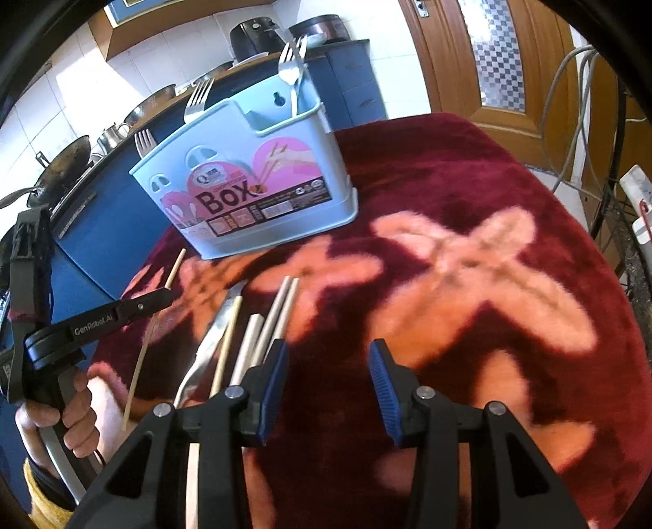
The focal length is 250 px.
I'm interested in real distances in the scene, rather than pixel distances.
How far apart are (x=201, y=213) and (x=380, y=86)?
59.54 inches

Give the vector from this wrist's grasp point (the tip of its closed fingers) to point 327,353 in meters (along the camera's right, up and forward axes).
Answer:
(-0.001, -0.003, 0.009)

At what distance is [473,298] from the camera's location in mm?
125

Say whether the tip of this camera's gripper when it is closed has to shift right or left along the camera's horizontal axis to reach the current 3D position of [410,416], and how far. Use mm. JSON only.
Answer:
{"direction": "right", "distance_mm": 26}

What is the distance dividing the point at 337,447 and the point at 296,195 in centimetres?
18.3

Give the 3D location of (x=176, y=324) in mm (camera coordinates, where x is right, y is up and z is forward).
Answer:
(-143, -39, 204)

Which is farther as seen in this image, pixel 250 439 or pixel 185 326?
pixel 185 326

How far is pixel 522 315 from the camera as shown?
4.15 inches

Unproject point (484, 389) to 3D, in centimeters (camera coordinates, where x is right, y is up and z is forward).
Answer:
(7.4, -5.0, 9.3)

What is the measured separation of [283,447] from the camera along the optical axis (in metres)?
0.110

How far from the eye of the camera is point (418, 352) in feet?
0.390

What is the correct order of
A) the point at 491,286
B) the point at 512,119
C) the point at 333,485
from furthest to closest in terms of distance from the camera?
the point at 512,119
the point at 491,286
the point at 333,485

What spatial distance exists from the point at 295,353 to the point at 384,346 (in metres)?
0.060

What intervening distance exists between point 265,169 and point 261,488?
0.704ft

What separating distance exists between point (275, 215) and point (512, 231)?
0.198 metres

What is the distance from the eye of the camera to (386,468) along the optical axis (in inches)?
3.48

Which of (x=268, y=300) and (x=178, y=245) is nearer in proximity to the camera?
(x=268, y=300)

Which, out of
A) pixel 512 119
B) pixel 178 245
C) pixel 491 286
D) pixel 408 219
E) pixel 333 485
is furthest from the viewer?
pixel 512 119

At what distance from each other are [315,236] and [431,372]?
0.154m

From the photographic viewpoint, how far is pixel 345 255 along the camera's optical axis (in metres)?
0.183

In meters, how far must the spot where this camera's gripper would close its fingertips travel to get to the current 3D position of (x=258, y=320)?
0.059

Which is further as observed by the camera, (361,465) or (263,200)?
(263,200)

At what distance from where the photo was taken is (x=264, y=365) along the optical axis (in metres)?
0.098

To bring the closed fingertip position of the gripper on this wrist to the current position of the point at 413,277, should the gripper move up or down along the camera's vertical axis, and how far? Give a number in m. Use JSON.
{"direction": "up", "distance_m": 0.040}

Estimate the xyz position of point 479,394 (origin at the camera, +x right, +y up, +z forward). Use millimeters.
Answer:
(71, -53, 93)

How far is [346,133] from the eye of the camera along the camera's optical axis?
1.241ft

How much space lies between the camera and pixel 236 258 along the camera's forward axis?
23.7 cm
